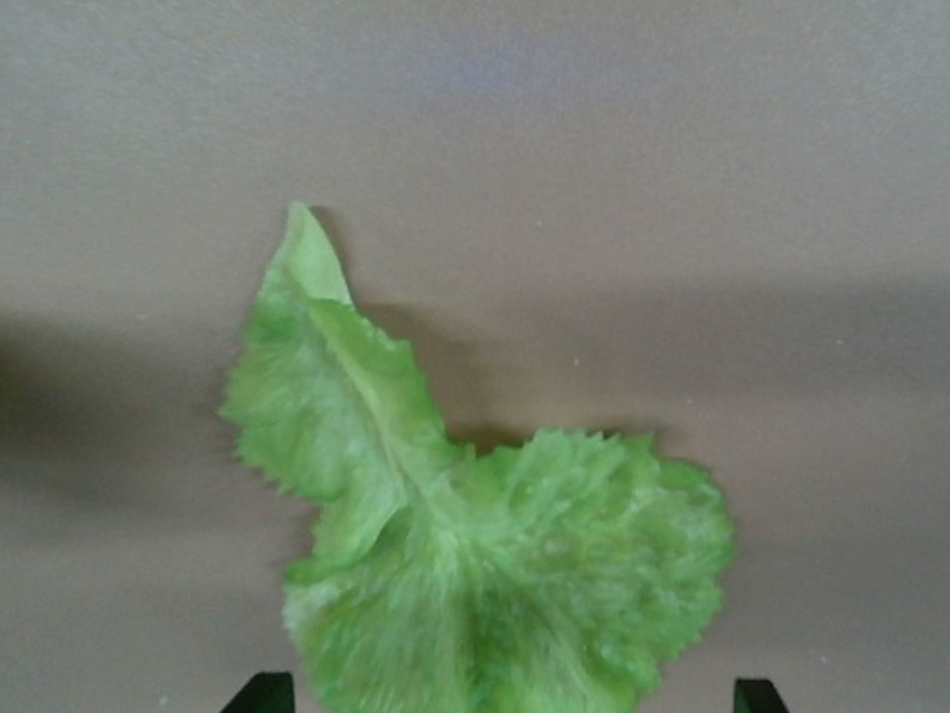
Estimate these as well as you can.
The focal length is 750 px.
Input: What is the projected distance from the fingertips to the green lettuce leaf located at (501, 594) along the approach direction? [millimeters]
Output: 48 millimeters.
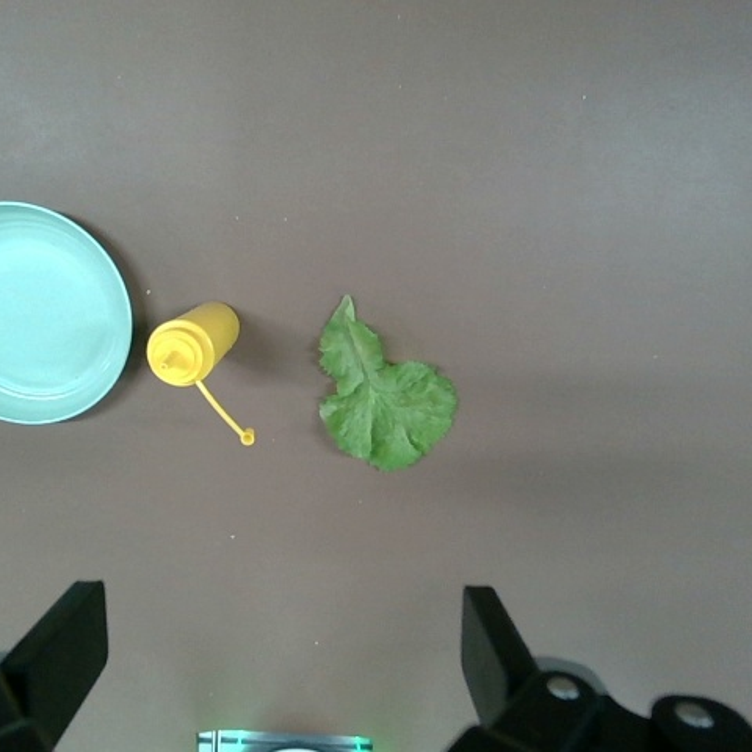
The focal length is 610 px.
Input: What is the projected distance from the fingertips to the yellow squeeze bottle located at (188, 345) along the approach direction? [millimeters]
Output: 256 millimeters.
